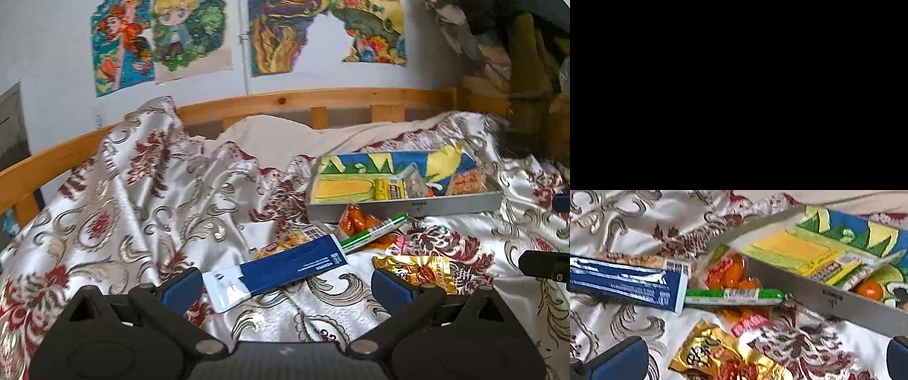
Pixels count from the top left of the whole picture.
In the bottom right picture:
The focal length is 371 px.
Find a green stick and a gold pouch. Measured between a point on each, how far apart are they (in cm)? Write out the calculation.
Green stick: pixel (736, 296), depth ≈ 35.5 cm
Gold pouch: pixel (732, 369), depth ≈ 29.2 cm
Offset across the image ≈ 5.3 cm
Depth offset = 35.5 - 29.2 = 6.3 cm
Straight-line distance = √(offset across the image² + depth offset²) = √(5.3² + 6.3²) = 8.2 cm
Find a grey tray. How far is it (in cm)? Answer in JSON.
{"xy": [892, 318], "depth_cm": 33.7}
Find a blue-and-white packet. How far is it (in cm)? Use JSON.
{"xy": [615, 278], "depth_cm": 35.0}
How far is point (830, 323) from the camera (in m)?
0.377
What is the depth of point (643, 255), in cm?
43.3
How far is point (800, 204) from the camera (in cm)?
64.8
